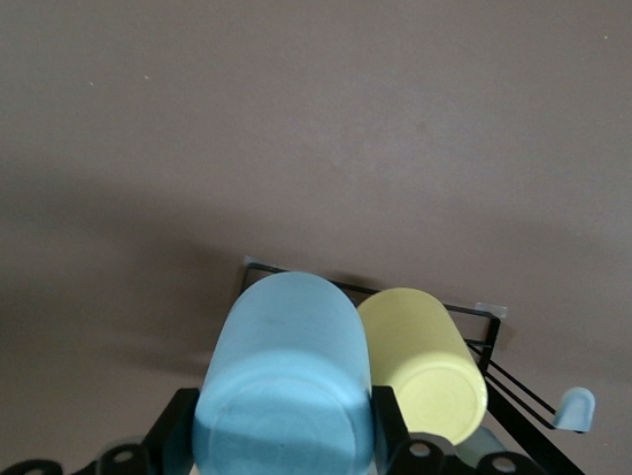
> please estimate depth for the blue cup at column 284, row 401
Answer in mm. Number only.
134
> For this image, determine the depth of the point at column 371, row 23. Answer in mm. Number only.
351
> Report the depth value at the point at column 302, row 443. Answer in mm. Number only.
135
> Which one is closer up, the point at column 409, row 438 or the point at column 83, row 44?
point at column 409, row 438
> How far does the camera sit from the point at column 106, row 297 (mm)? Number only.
358
